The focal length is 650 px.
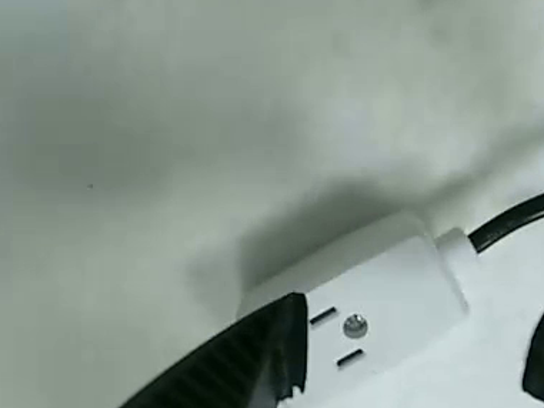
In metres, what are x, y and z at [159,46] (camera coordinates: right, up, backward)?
(-0.026, 0.037, -0.155)

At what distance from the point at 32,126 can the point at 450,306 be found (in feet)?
0.363

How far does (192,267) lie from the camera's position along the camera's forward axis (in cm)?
16.7

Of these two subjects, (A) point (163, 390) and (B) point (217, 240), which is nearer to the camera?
(A) point (163, 390)

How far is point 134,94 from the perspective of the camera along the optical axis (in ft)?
0.517

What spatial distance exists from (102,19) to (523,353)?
0.449ft

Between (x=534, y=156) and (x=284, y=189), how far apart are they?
6.4 cm

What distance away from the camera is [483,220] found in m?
0.164

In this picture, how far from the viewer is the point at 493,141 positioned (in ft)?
0.523

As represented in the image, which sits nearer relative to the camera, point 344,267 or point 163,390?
point 163,390

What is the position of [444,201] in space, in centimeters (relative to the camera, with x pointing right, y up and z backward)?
(4.4, 0.1, -16.3)

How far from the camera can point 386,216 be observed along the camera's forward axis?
0.164 metres

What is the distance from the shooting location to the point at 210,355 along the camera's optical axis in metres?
0.112

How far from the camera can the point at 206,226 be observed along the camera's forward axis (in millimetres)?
165

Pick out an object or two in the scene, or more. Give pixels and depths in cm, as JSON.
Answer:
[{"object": "white outlet socket", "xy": [377, 298], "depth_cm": 16.1}]

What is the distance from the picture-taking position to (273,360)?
11.7cm
